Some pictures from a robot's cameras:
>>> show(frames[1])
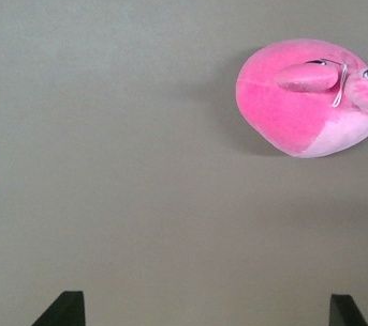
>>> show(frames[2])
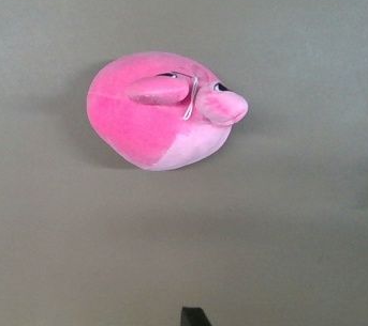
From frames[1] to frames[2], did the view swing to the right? yes
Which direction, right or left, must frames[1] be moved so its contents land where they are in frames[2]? left
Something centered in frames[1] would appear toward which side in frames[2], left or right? left
